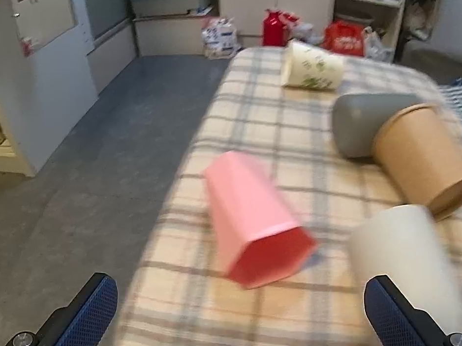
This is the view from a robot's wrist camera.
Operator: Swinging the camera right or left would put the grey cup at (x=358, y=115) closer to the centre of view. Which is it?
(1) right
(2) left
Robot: (1)
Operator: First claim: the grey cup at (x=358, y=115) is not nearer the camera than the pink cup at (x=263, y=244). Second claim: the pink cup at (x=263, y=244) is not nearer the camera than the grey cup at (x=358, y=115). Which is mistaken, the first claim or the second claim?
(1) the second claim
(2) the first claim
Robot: (1)
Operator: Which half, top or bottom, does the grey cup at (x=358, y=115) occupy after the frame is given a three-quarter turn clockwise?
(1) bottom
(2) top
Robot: (2)
